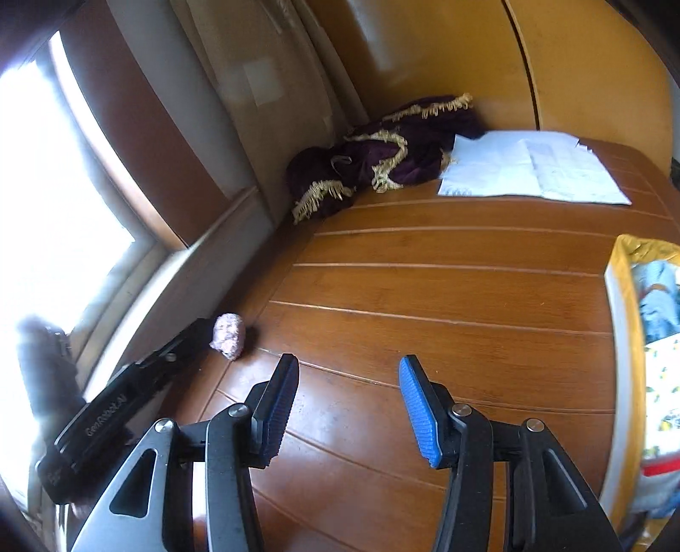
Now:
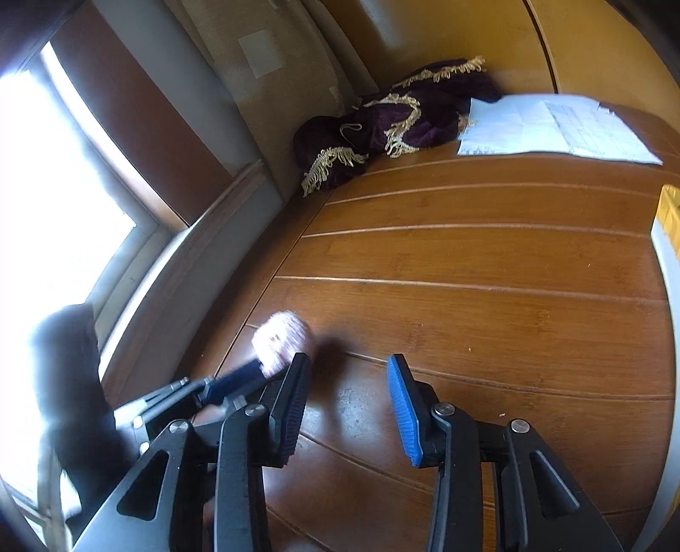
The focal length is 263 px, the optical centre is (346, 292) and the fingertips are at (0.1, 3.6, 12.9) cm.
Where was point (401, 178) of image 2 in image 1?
[385, 214]
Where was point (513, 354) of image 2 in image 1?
[471, 376]
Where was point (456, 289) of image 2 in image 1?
[428, 322]
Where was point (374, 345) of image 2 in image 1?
[358, 366]
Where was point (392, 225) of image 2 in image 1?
[375, 261]
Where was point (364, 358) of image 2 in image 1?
[349, 377]
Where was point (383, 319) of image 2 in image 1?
[366, 345]
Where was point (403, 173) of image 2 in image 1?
[388, 209]
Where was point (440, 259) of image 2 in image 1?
[416, 295]
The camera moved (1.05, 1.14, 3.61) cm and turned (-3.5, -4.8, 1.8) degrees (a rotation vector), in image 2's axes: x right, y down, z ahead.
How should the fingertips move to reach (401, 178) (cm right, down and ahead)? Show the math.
In image 1: (385, 214)
Lens distortion: too large to triangulate
Estimated depth ≈ 28.9 cm
Right of the camera ≈ 6.6 cm
Down from the camera ≈ -13.8 cm
From the fingertips = (right, down, depth) - fingertips = (6.6, -13.8, 28.9) - (0.1, 3.6, 12.9) = (6.5, -17.4, 16.0) cm
Between the fingers? no
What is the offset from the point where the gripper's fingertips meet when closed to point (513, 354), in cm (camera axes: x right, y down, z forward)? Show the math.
In image 1: (471, 376)
Lens distortion: too large to triangulate
Estimated depth ≈ 11.6 cm
Right of the camera ≈ 8.8 cm
Down from the camera ≈ 3.3 cm
From the fingertips = (right, down, depth) - fingertips = (8.8, 3.3, 11.6) - (0.1, 3.6, 12.9) = (8.7, -0.3, -1.3) cm
Between the fingers? no
